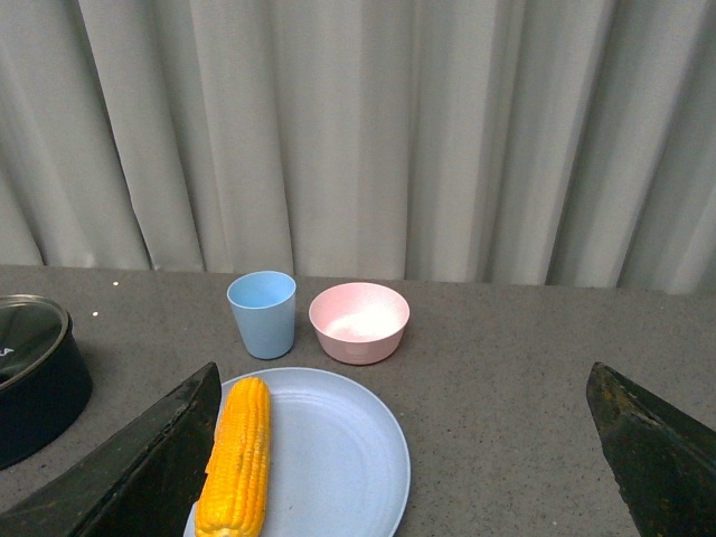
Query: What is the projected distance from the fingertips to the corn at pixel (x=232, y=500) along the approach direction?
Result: About 119 mm, forward only.
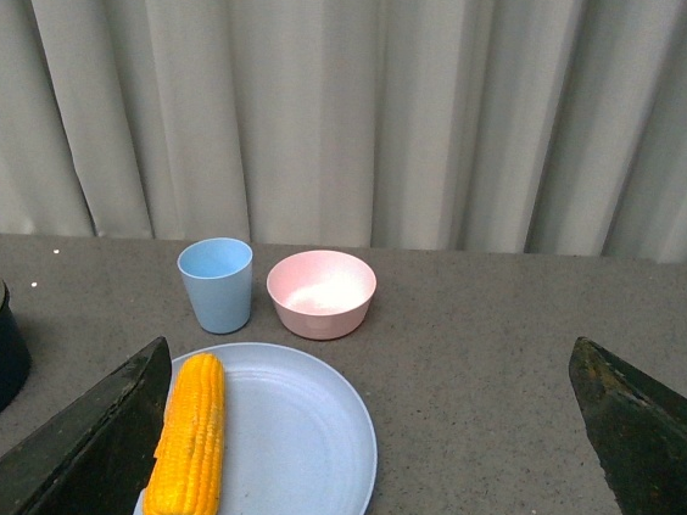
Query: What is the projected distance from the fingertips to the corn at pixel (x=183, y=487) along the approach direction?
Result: About 119 mm, forward only.
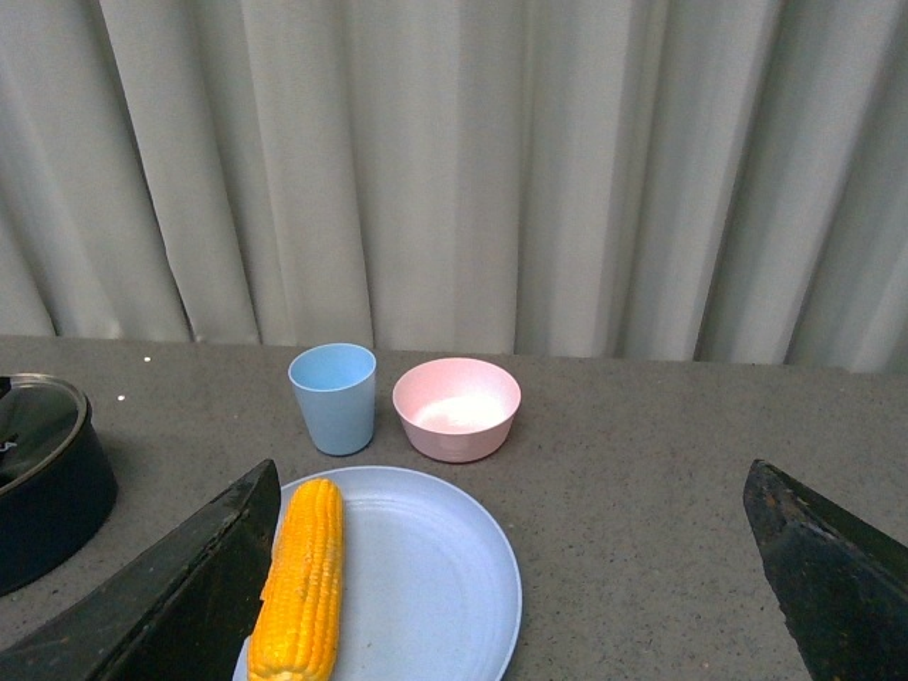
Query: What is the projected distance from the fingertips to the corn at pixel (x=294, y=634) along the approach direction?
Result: About 118 mm, forward only.
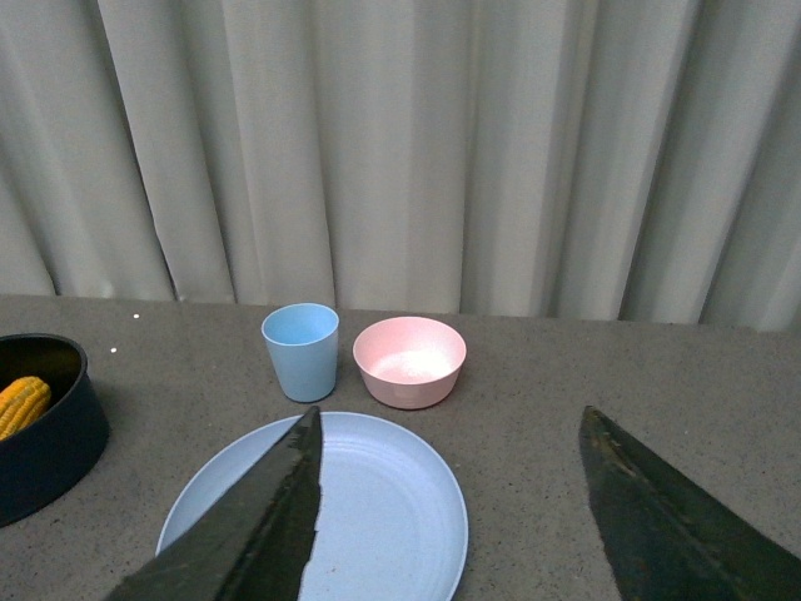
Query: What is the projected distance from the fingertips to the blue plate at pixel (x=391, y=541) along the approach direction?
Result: About 164 mm, forward only.
